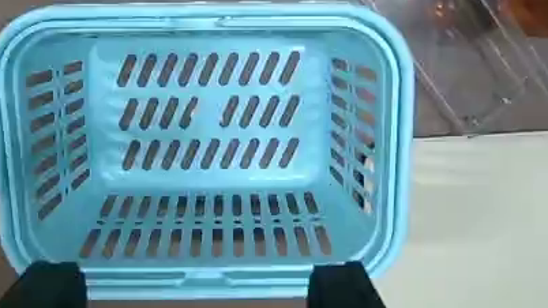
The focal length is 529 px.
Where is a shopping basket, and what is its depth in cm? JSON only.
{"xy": [200, 131], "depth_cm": 58.0}
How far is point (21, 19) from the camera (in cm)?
38.1
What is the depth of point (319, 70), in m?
0.565
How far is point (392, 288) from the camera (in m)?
0.617
